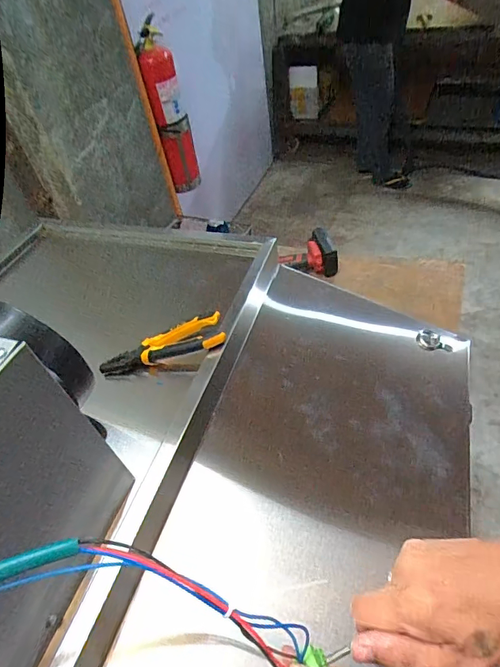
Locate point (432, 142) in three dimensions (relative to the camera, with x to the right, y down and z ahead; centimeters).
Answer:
(104.5, -109.3, 236.7)

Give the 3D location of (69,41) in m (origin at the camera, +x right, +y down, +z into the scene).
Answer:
(-0.464, -0.749, 1.071)

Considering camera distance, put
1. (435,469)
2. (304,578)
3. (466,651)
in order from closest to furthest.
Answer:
(466,651)
(304,578)
(435,469)

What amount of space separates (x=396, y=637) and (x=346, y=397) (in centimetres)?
31.3

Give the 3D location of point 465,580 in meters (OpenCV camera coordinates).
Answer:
(0.135, 0.155, 0.257)

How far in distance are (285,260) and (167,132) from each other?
36.54 inches

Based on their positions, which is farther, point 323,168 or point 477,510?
point 323,168

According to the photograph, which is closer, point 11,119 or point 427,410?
point 427,410

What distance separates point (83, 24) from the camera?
108.8 centimetres

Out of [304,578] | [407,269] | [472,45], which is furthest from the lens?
[472,45]

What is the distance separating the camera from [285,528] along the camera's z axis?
1.465 ft

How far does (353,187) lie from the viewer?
2.495m

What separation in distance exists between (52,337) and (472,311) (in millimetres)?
1761

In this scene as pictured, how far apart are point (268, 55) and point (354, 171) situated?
0.831 m

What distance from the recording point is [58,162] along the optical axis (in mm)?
1153

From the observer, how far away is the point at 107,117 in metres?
1.217

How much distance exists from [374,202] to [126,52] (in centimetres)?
146.8

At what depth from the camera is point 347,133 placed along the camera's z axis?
248.7 cm

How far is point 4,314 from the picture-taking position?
36.3cm

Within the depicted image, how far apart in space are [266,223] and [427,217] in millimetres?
861

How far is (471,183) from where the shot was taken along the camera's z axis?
231.7 cm

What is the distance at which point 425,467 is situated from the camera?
517 mm
